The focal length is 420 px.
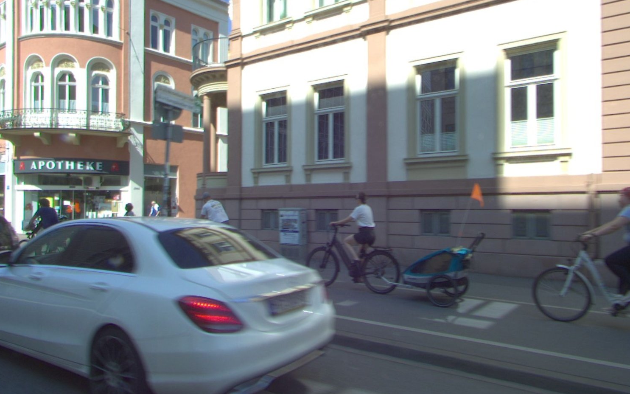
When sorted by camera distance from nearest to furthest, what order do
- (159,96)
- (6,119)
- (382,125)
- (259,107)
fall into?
(159,96) < (382,125) < (259,107) < (6,119)

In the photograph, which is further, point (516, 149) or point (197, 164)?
point (197, 164)

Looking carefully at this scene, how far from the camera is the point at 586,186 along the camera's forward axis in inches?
315

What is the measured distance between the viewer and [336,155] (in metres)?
11.6

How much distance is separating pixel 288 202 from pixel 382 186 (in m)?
3.01

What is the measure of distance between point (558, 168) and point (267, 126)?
8.11 m

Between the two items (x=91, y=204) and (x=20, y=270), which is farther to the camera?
(x=91, y=204)

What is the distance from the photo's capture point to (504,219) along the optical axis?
8.84m

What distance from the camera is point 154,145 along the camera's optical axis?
77.6ft

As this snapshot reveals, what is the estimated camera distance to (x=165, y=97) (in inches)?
303

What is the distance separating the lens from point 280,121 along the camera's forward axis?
496 inches

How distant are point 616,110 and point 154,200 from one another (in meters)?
22.5

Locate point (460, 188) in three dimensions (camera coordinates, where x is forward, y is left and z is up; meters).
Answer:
(9.36, -3.31, 0.19)

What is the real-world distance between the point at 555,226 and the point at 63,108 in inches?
906

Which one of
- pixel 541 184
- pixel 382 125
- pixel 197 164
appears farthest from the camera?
pixel 197 164

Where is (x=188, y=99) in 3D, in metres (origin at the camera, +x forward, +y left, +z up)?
(8.14, 2.44, 1.82)

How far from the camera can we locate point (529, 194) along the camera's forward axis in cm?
857

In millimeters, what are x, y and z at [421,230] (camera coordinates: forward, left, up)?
(9925, -2572, -764)

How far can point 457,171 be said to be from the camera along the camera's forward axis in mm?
9464

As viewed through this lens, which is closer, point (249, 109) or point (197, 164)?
point (249, 109)

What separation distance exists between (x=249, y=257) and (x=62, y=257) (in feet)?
5.38

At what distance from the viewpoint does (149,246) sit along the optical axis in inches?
131

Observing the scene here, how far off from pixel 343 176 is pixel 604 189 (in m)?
5.81
